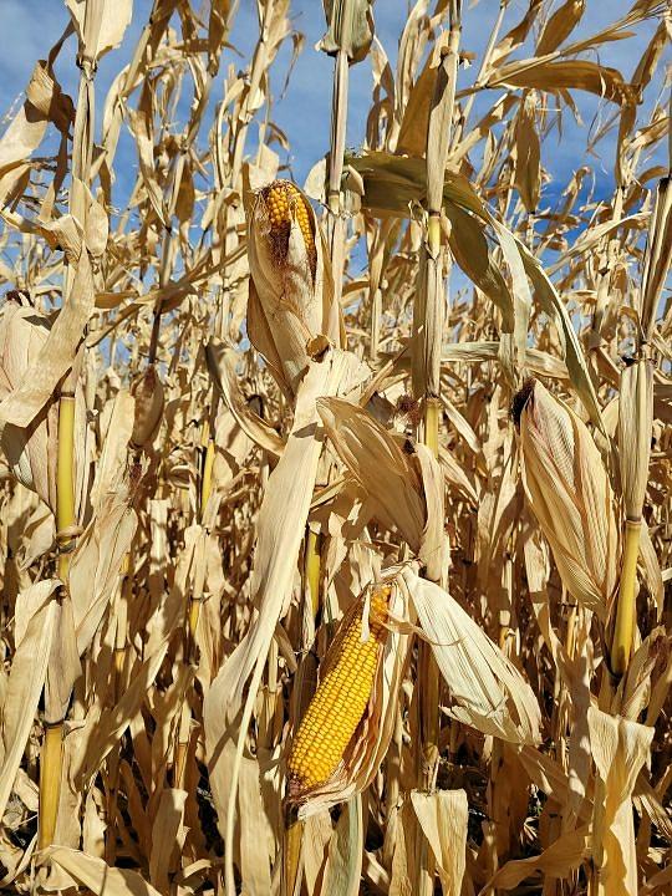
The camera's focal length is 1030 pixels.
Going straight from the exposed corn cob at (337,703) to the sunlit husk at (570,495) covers 298 mm.
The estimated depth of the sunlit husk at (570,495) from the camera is 957 mm.
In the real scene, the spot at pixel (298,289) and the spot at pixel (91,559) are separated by 351 mm, point to point.
